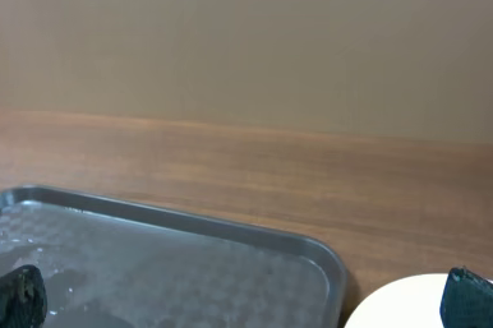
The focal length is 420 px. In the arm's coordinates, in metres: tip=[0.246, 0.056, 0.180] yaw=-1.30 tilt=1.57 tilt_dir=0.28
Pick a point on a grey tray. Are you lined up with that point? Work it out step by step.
Grey tray: at (180, 289)
Where the gripper would land if it went straight down: below the picture
Error right in the picture ≈ -0.062 m
Error up in the picture ≈ 0.191 m
Picture right, in the arm's axes = (cos(yaw), sin(yaw)) = (cos(-1.30), sin(-1.30)) = (0.267, -0.964)
Picture up, in the arm's axes = (-sin(yaw), cos(yaw)) = (0.964, 0.267)
Move = error right × picture right + error up × picture up = -0.062 × (0.267, -0.964) + 0.191 × (0.964, 0.267) = (0.168, 0.111) m
New position = tip + move = (0.246, 0.056) + (0.168, 0.111) = (0.414, 0.167) m
Distance to move = √(0.168² + 0.111²) = 0.201 m
Lined up (within 0.02 m)? 0.201 ≥ 0.02, so no
